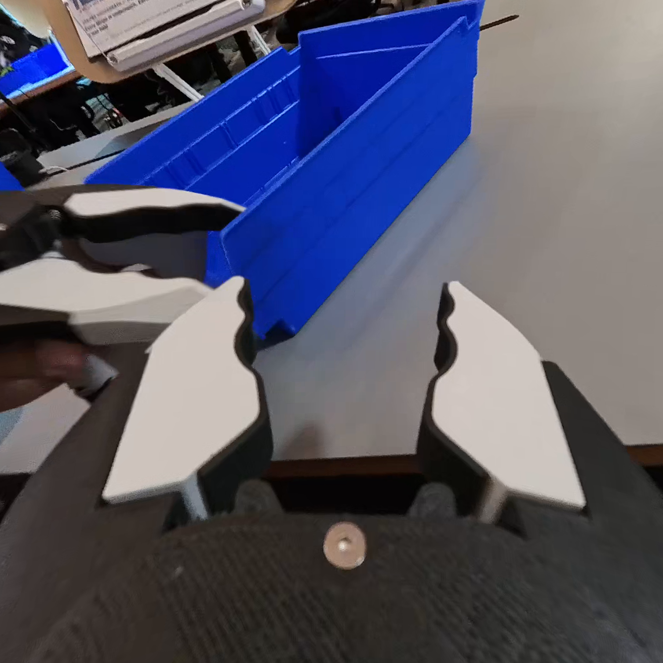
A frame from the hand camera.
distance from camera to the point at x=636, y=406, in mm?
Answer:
157
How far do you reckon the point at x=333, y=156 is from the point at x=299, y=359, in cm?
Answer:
12.9
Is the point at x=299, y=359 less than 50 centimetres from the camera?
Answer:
yes
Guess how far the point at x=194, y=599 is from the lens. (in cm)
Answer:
4.9
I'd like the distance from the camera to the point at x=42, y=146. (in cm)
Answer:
235.4
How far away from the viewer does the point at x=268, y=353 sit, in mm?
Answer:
251
